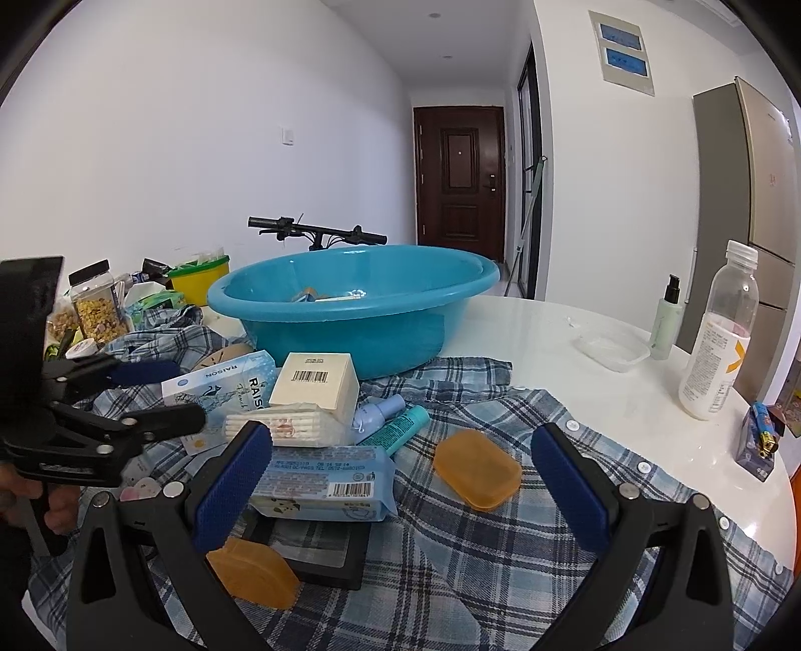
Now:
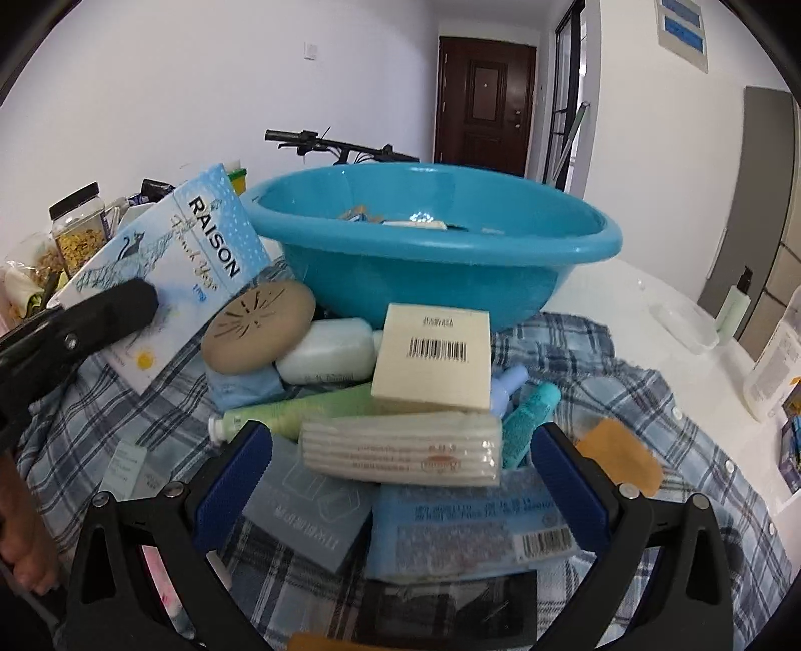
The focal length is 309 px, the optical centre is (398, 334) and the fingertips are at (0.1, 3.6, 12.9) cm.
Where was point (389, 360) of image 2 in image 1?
[281, 384]
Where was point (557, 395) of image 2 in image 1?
[425, 414]
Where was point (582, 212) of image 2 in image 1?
[473, 264]
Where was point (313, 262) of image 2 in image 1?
[259, 331]
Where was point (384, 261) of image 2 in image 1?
[296, 325]
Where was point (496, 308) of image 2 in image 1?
[390, 353]
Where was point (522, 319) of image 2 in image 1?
[421, 362]
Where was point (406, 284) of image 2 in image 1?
[313, 340]
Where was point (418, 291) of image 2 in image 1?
[322, 345]
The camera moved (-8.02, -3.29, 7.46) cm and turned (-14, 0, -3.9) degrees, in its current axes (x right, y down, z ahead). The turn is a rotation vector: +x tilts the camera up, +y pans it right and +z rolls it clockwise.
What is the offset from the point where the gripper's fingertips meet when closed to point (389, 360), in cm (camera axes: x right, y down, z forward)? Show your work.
In image 1: (281, 384)
Lens distortion: too large to triangulate
Depth by eye ≈ 13.5 cm
Right of the camera = (x - centre x) × depth / focal length = (389 - 398) × 13.5 / 309 = -0.4 cm
Down from the camera = (y - centre y) × depth / focal length = (360 - 334) × 13.5 / 309 = 1.1 cm
From the fingertips = (right, down, depth) - fingertips = (-0.4, 1.1, 13.5) - (0.1, 3.6, 12.9) = (-0.5, -2.5, 0.6) cm
Between the fingers? no
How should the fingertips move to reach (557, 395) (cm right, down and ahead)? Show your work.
In image 1: (425, 414)
Lens distortion: too large to triangulate
Depth by eye ≈ 17.0 cm
Right of the camera ≈ 9.9 cm
Down from the camera ≈ 3.7 cm
From the fingertips = (right, down, depth) - fingertips = (9.9, 3.7, 17.0) - (0.1, 3.6, 12.9) = (9.8, 0.1, 4.1) cm
Between the fingers? no
